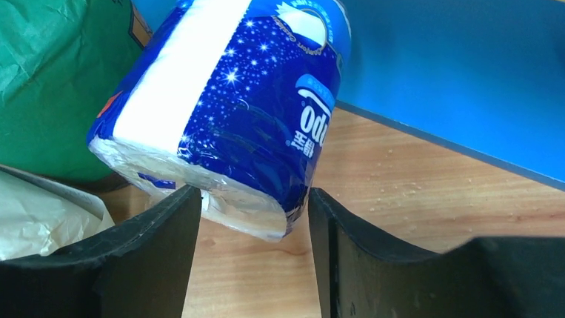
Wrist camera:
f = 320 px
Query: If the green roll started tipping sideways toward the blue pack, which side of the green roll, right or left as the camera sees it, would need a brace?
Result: right
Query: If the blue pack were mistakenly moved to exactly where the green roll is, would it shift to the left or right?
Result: left
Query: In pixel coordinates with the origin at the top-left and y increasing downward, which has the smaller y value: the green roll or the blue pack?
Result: the green roll
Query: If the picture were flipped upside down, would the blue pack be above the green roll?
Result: yes
